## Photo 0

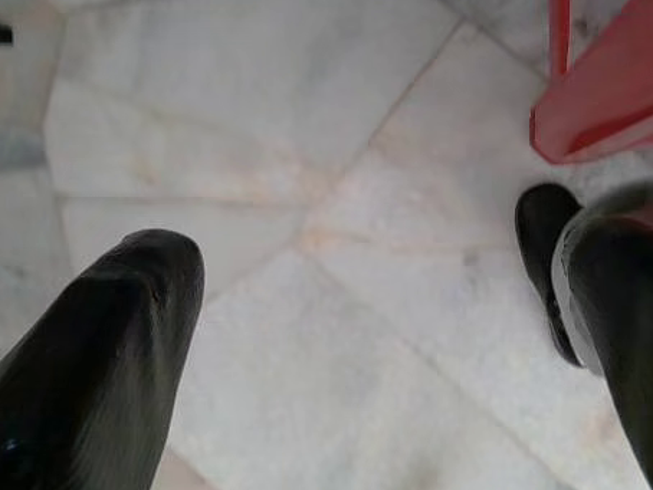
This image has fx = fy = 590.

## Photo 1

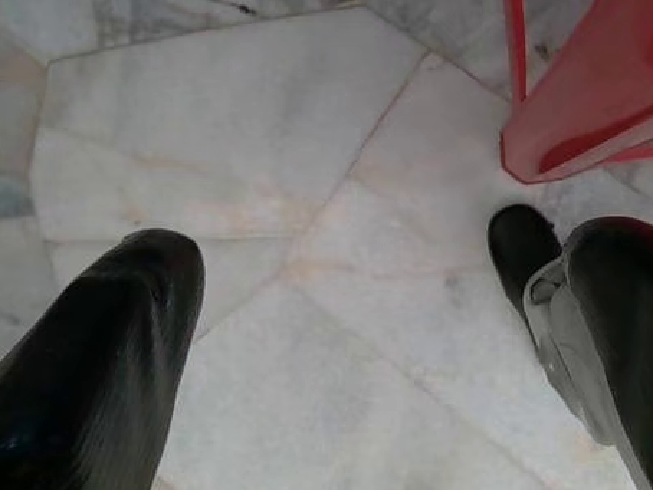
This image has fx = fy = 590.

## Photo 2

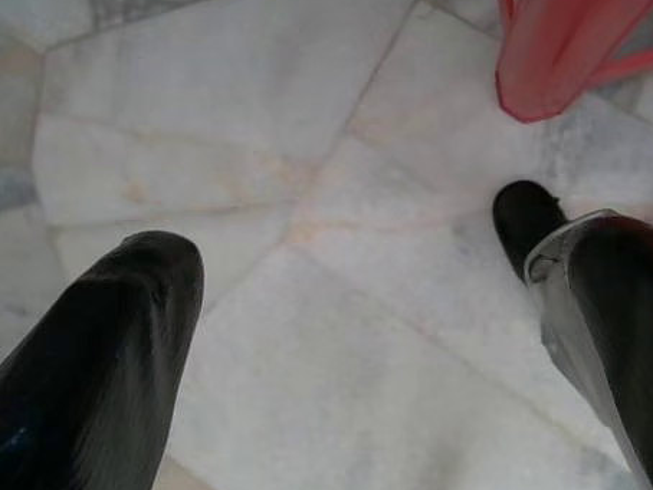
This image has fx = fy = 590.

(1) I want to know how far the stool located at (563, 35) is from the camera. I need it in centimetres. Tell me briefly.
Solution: The stool located at (563, 35) has a depth from the camera of 37.1 cm.
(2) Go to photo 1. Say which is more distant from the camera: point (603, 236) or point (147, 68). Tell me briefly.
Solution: Of point (603, 236) and point (147, 68), the more remote from the camera is point (147, 68).
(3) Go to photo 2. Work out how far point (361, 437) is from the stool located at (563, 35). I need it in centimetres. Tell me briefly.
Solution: The direct distance between point (361, 437) and the stool located at (563, 35) works out to 48.7 cm.
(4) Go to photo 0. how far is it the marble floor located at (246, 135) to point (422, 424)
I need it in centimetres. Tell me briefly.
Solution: Taking depth into account, the marble floor located at (246, 135) and point (422, 424) are 38.7 cm apart.
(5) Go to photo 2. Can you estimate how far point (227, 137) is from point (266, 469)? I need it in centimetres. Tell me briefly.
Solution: The straight-line distance between point (266, 469) and point (227, 137) is 40.0 cm.
